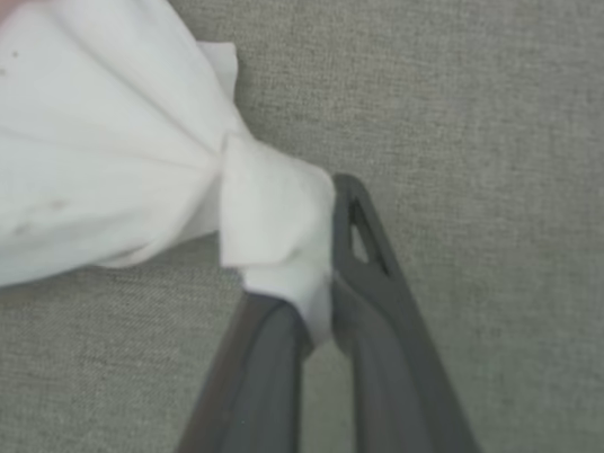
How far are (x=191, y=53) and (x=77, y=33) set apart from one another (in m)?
0.035

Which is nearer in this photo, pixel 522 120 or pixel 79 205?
pixel 79 205

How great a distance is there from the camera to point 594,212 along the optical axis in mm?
160

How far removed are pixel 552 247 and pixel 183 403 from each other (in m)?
0.115

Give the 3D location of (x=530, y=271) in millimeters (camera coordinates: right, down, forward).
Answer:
(66, 13, 159)

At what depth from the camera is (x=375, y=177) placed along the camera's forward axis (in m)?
0.164

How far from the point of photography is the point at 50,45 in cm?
14.7

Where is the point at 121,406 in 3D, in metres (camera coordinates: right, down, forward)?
(-0.051, 0.050, 0.162)

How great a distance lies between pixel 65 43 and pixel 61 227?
0.052m

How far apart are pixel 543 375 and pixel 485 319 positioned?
0.071ft

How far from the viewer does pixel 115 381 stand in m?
0.162

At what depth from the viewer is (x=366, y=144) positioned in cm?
16.5

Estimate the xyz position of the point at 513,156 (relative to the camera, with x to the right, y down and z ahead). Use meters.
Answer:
(0.064, -0.021, 0.163)

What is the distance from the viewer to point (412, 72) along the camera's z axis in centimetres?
16.8

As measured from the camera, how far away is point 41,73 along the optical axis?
146mm

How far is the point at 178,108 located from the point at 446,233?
0.276ft

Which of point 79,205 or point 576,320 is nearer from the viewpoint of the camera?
point 79,205

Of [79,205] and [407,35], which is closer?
[79,205]

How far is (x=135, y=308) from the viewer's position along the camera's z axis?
16.3cm

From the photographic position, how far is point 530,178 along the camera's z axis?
16.2 centimetres

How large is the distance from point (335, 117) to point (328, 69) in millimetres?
16
